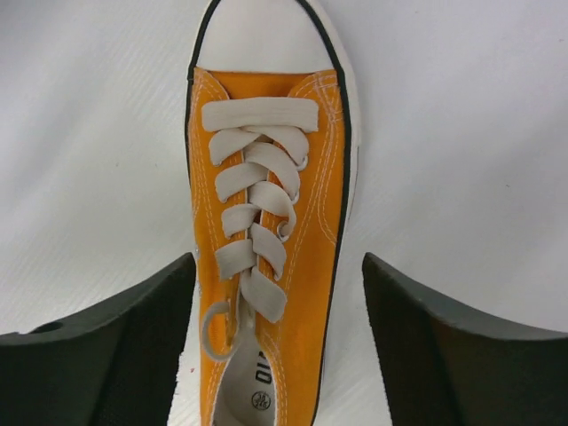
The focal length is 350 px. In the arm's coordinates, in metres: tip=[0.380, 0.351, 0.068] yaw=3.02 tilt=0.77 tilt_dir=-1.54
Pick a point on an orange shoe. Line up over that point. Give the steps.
Orange shoe: pixel (272, 120)
Spot straight below the gripper: (277, 262)
Offset right in the picture ~ -0.001 m
Offset up in the picture ~ 0.059 m
Picture right, in the arm's axes = (cos(yaw), sin(yaw)) = (cos(3.02), sin(3.02)) = (-0.993, 0.121)
Picture up, in the arm's axes = (-sin(yaw), cos(yaw)) = (-0.121, -0.993)
Move = offset right * picture right + offset up * picture up = -0.001 * (-0.993, 0.121) + 0.059 * (-0.121, -0.993) = (-0.006, -0.059) m
New position = tip + move = (0.380, 0.351) + (-0.006, -0.059) = (0.374, 0.292) m
Length of the move = sqrt((-0.006)**2 + (-0.059)**2) = 0.059 m
Lined up already (within 0.02 m)? 0.059 >= 0.02, so no
